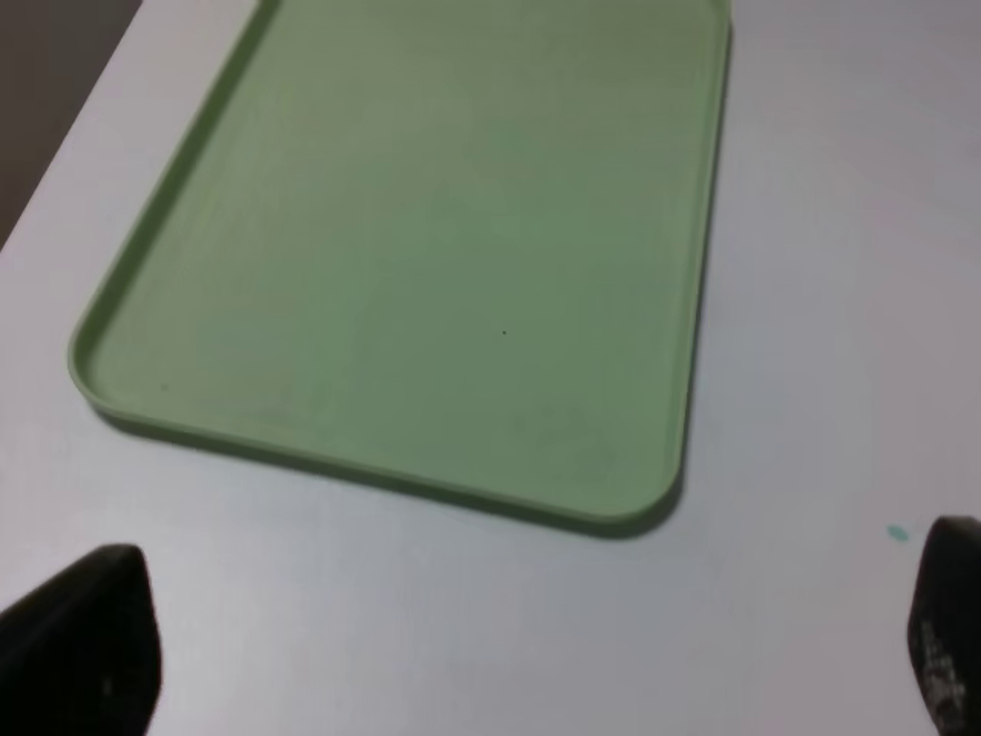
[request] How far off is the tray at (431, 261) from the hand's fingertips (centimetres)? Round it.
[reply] 33 centimeters
